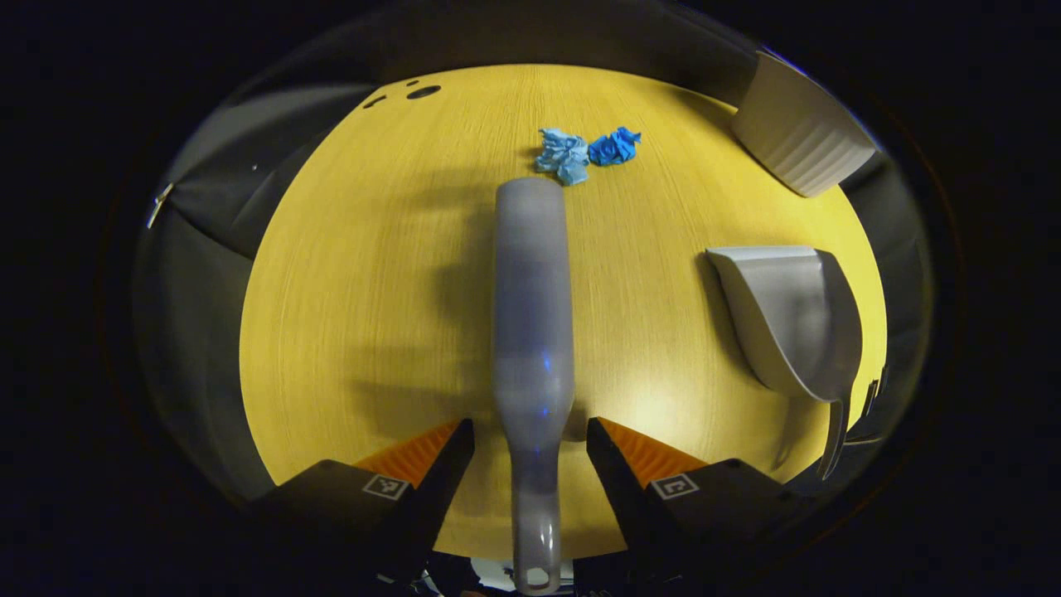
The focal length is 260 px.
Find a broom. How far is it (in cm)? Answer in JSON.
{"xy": [532, 332], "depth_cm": 11.5}
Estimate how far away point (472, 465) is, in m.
0.141
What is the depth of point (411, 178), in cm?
18.8
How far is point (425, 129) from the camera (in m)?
0.204
